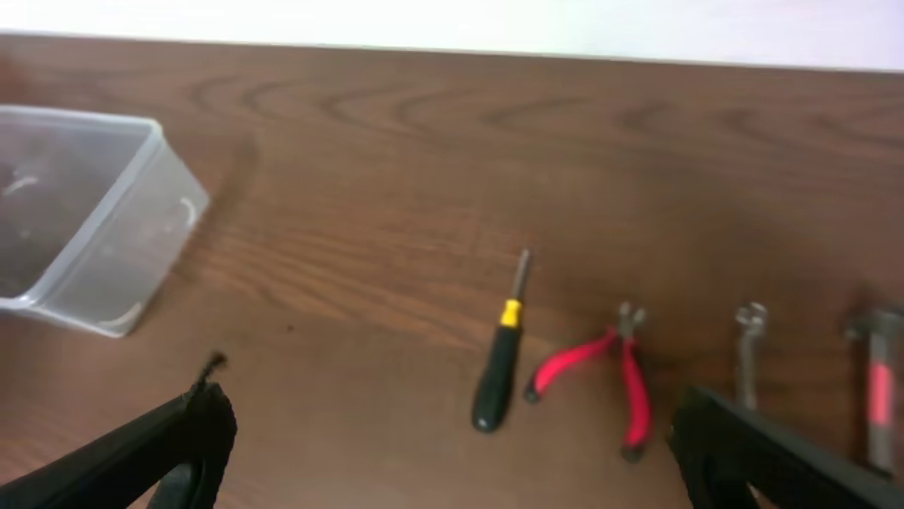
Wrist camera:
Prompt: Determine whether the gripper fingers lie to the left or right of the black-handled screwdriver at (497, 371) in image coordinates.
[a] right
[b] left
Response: [b] left

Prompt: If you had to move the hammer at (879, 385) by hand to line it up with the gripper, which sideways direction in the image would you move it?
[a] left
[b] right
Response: [a] left

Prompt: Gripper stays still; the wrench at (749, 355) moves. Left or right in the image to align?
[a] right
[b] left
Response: [b] left

